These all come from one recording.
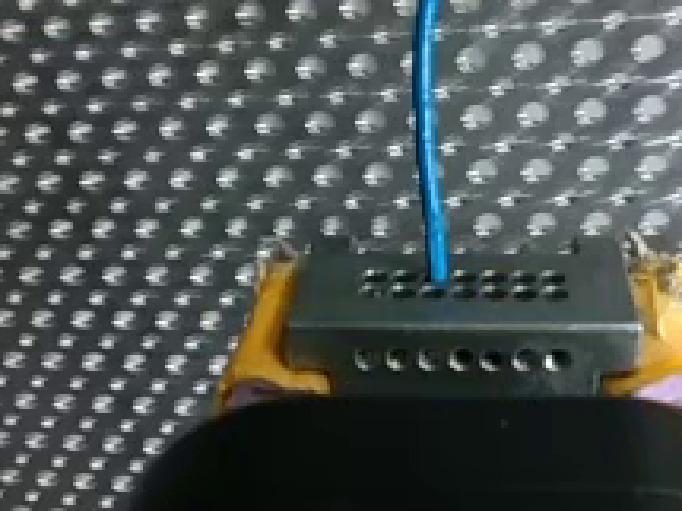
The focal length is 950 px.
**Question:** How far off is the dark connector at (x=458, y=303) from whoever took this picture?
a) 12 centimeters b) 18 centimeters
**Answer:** a

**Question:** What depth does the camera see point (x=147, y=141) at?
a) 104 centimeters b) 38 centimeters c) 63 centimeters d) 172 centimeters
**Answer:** b

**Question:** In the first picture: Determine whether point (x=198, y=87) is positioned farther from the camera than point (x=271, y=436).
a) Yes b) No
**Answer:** a

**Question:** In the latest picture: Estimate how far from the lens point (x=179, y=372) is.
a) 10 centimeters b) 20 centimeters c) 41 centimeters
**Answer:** c

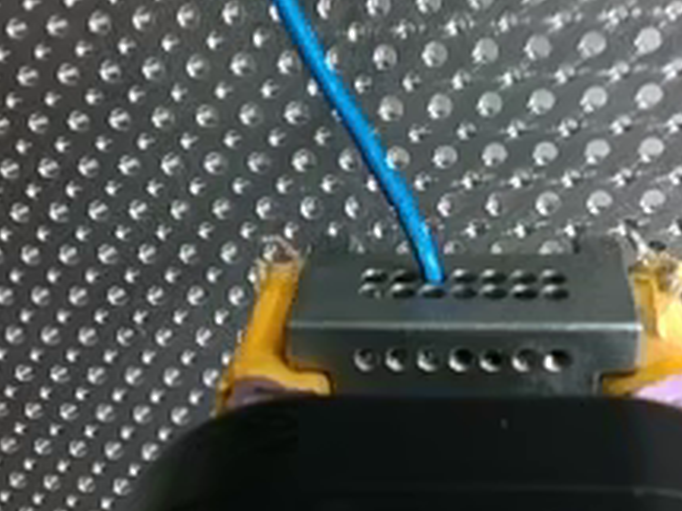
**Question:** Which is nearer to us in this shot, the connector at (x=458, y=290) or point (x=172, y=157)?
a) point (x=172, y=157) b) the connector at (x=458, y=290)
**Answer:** b

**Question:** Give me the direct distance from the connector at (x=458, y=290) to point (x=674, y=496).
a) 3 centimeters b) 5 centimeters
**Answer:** b

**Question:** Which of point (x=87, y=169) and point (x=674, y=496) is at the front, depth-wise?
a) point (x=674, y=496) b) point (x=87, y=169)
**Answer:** a

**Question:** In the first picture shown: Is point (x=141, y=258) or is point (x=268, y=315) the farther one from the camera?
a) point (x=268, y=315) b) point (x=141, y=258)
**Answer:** b

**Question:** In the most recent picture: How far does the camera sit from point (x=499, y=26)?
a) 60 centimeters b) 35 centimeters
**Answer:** b

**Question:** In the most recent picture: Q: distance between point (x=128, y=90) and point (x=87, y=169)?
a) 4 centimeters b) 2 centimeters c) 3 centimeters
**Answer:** a

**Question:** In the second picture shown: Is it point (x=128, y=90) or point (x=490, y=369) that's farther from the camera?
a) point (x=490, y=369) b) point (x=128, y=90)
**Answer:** b

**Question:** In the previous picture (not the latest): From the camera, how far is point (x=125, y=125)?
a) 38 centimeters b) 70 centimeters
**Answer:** a

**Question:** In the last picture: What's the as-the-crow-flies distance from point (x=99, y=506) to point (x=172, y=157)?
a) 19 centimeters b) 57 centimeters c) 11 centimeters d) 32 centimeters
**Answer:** a

